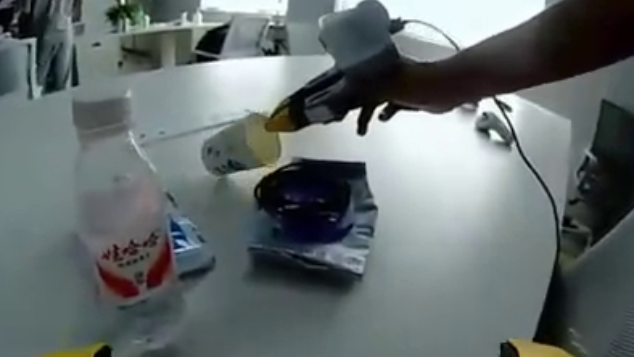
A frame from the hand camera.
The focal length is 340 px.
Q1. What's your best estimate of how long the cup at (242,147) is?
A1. 3.8 in

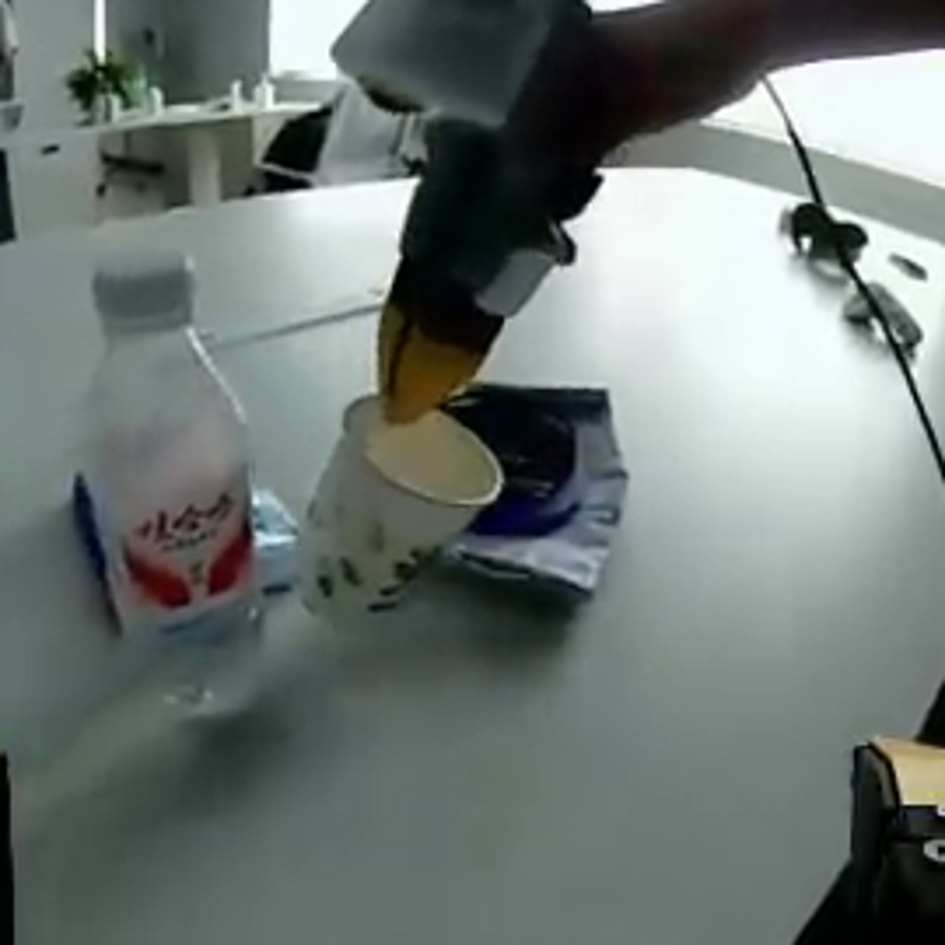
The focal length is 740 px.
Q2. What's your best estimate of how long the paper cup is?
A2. 3.4 in

